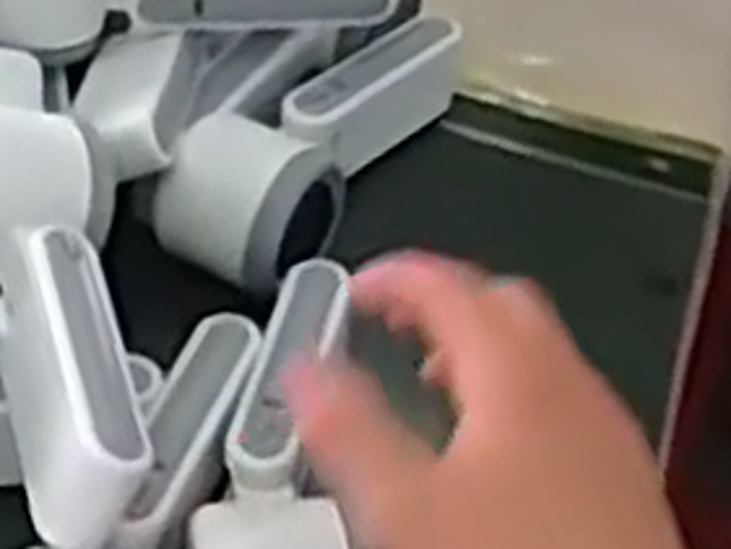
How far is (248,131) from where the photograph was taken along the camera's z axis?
2.166 feet

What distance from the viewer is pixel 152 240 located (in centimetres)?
65.5

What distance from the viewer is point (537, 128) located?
2.545ft

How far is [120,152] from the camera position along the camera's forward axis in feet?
1.982

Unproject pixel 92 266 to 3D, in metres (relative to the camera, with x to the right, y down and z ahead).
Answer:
(-0.086, -0.002, 0.555)

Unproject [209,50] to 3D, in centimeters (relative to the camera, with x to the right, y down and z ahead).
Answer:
(-6.2, -8.9, 70.4)

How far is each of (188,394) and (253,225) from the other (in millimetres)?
82

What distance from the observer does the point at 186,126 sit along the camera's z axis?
65.3 centimetres

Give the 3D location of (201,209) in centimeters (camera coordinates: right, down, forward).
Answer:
(-5.9, -2.3, 63.6)

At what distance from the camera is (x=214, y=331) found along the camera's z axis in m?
0.601

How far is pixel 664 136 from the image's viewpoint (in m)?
0.775

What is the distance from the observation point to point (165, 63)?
663 millimetres

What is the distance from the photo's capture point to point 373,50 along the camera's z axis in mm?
728
